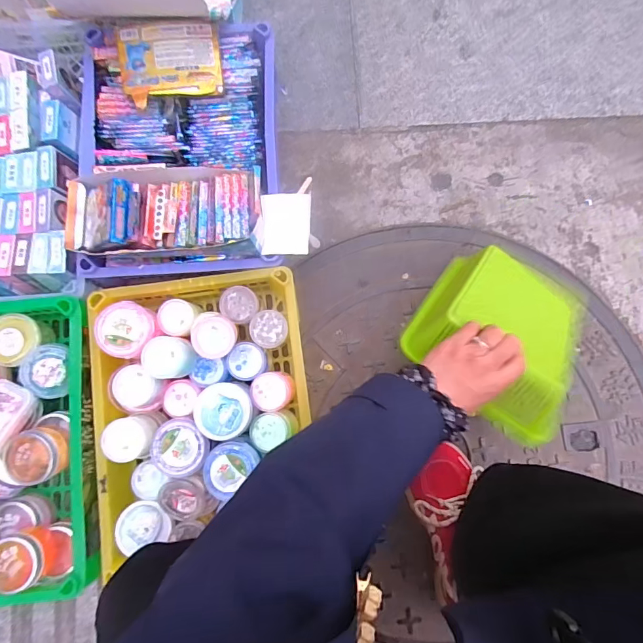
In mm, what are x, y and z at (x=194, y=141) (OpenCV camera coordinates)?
(-192, -271, 640)

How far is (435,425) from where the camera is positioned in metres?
0.397

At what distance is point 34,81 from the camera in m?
0.673

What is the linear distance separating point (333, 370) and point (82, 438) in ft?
1.210

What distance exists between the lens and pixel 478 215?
720mm

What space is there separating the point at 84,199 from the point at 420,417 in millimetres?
518

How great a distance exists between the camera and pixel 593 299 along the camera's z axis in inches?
27.26

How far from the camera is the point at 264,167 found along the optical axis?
637 millimetres

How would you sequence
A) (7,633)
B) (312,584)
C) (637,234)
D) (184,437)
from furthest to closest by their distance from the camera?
1. (637,234)
2. (7,633)
3. (184,437)
4. (312,584)

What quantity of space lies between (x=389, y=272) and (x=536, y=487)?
37.0 cm

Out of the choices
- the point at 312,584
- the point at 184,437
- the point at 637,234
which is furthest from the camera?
the point at 637,234

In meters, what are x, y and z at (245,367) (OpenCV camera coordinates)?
(-0.105, 0.062, 0.584)

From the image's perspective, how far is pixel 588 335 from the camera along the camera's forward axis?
68.2 cm

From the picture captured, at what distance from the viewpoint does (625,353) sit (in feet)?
2.219

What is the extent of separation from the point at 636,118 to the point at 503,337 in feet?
2.019

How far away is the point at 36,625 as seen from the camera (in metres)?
0.608

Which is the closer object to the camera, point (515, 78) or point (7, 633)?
point (7, 633)

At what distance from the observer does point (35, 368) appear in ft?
1.923

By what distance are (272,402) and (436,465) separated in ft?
0.815

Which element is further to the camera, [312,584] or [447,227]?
[447,227]

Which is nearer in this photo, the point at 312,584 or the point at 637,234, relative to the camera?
the point at 312,584

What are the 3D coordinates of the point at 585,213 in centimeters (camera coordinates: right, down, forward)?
(44.8, -18.3, 72.3)

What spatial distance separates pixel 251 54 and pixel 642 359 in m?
0.780
